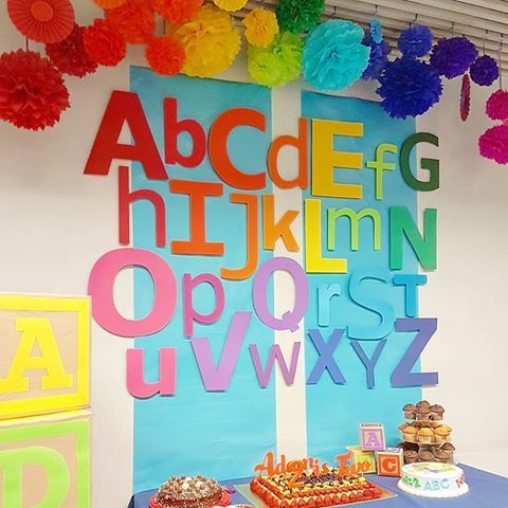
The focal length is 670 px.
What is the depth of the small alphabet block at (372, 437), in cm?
243.2
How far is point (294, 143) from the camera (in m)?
2.539
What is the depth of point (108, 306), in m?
2.256
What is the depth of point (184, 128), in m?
2.371
